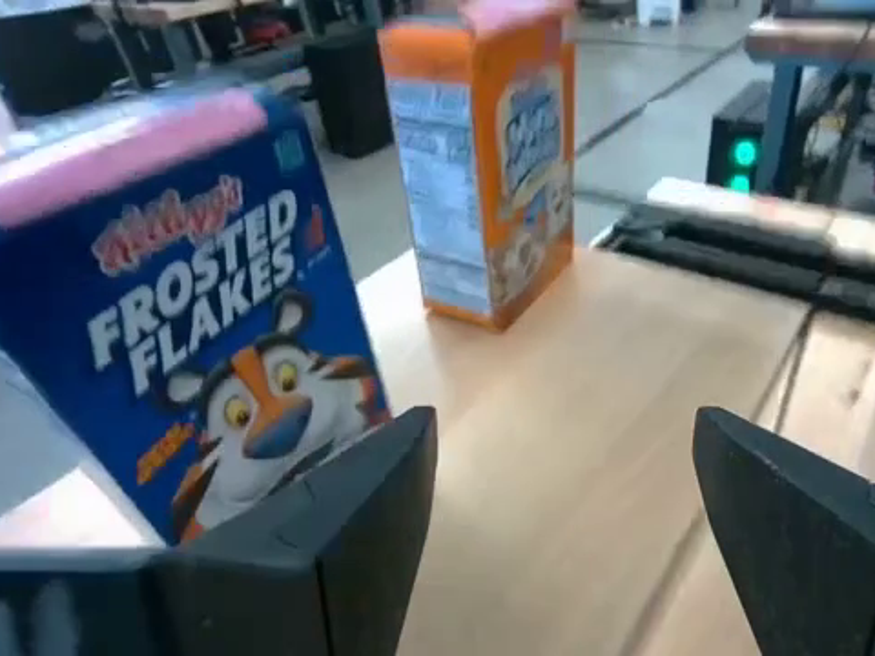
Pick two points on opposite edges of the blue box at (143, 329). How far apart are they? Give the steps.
Real size ~ 7.1 cm
Endpoints: (32, 381), (339, 238)
Size in pixels = sqrt((339 - 32)**2 + (381 - 238)**2) = 339 px
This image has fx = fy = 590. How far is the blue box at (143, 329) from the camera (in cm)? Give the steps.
Depth = focal length * real size / size in pixels = 590 * 7.1 / 339 = 12.4 cm
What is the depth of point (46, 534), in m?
0.19
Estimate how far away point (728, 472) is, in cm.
9.2
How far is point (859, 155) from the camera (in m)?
2.24
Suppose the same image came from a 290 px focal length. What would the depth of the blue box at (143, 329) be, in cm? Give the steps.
Depth = focal length * real size / size in pixels = 290 * 7.1 / 339 = 6.1 cm
